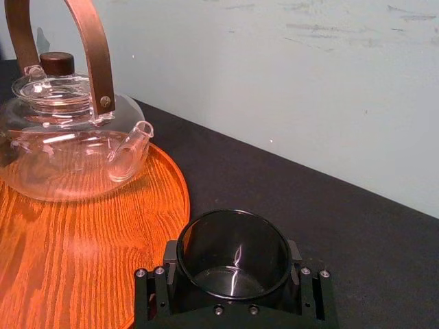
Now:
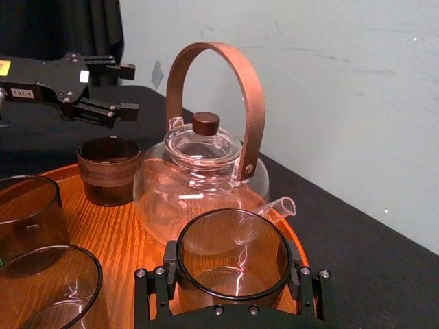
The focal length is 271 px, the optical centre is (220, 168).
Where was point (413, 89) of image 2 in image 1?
[270, 19]
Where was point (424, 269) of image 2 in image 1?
[298, 181]
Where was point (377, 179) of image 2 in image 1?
[258, 112]
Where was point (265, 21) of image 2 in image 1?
out of view
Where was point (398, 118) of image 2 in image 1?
[264, 49]
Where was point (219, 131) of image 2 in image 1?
[77, 72]
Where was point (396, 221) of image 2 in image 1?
[278, 147]
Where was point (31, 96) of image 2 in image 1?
out of view
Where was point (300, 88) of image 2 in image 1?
[180, 34]
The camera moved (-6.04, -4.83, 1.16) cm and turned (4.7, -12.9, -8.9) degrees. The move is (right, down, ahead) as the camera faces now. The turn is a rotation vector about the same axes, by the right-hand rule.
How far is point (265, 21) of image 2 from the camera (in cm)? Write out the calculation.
In image 1: out of view, so can't triangulate
Depth: about 43.7 cm
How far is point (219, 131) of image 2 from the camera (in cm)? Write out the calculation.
In image 1: (77, 72)
Lens distortion: small
Corrected for the turn = (77, 72) rotated by (-4.7, 12.9, 8.9) degrees = (163, 89)
Parallax in x = 163 - 219 = -56 px
Pixels from centre = 163 - 220 = -57 px
Depth = (focal length * move right - pixels from centre * move ahead) / parallax = (271 * (-6.04) - (-57) * 1.16) / (-56) = (-1636.84 - (-66.12)) / (-56) = -1570.72 / (-56) = 28.0 cm
